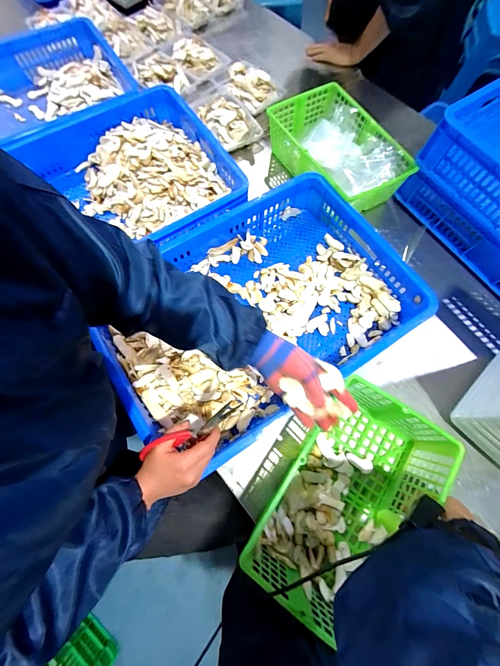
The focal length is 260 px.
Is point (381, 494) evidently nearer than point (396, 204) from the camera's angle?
Yes

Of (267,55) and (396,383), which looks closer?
(396,383)

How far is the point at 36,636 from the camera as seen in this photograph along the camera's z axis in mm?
244

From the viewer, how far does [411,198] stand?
0.663 m

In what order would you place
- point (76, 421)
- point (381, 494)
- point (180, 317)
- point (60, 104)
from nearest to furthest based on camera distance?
point (76, 421) < point (180, 317) < point (381, 494) < point (60, 104)

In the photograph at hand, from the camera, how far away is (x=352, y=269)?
1.949 ft

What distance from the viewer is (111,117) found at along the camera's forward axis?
27.48 inches

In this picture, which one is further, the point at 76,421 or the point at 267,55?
the point at 267,55

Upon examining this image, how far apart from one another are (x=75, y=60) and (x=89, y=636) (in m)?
2.026

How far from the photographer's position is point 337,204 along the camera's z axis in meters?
0.584

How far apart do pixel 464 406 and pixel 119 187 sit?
0.908 meters

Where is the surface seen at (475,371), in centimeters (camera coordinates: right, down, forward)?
(48.7, 8.4, 56.7)

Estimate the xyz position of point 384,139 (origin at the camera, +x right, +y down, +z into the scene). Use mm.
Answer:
(324, -469, 633)

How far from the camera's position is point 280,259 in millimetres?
638

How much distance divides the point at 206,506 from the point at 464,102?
3.055ft

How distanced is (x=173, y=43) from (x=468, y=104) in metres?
0.916

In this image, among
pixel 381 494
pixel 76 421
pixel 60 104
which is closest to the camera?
pixel 76 421

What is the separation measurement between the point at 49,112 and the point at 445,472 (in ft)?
4.463

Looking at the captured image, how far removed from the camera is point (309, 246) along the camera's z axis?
0.646 metres

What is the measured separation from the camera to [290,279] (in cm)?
59.6

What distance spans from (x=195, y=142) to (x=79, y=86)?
0.437 metres

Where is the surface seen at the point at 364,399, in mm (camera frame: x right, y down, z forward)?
(222, 130, 508)

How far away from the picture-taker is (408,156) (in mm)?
600
